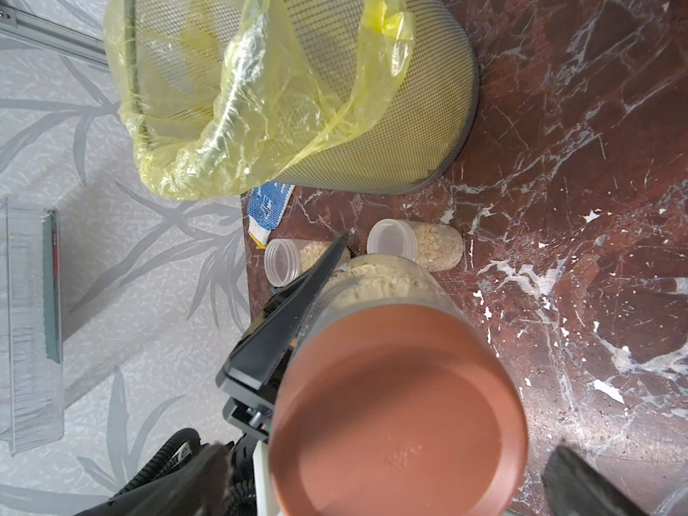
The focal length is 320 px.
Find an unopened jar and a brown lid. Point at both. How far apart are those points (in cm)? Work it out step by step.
Unopened jar: pixel (430, 244), depth ≈ 35.8 cm
Brown lid: pixel (399, 429), depth ≈ 9.4 cm
Gap across the image ≈ 9.0 cm
Depth gap = 35.8 − 9.4 = 26.4 cm
Distance = √(gap across the image² + depth gap²) = √(9.0² + 26.4²) = 27.9 cm
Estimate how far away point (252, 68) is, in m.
0.172
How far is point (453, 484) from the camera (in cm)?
10.0
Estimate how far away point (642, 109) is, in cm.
28.2
